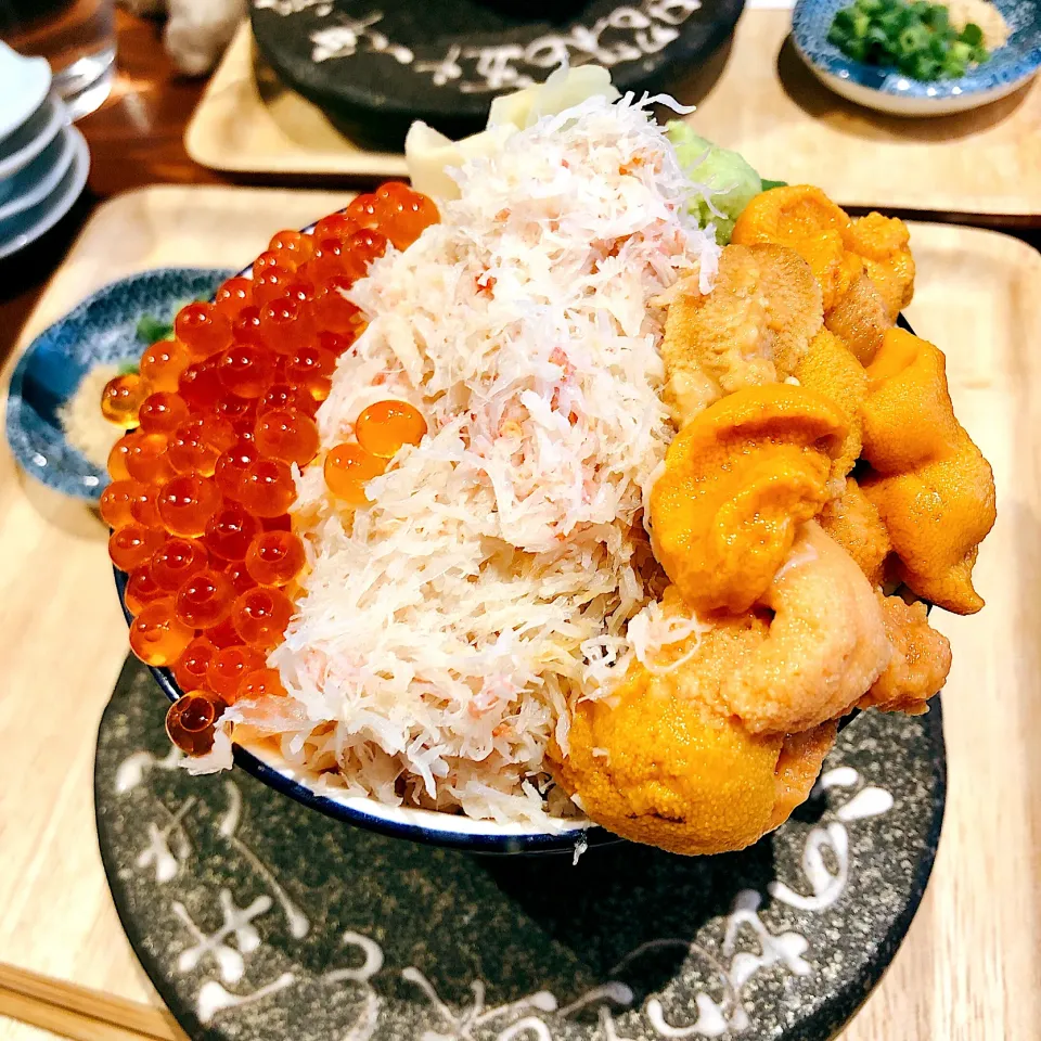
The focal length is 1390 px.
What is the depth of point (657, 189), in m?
0.235
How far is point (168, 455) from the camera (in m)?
0.236
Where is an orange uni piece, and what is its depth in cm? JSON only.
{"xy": [926, 474], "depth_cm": 21.3}
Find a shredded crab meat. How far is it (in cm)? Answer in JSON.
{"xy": [495, 476], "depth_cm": 21.5}
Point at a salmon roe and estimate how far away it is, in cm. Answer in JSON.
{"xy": [243, 457], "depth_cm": 22.9}
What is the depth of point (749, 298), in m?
0.215
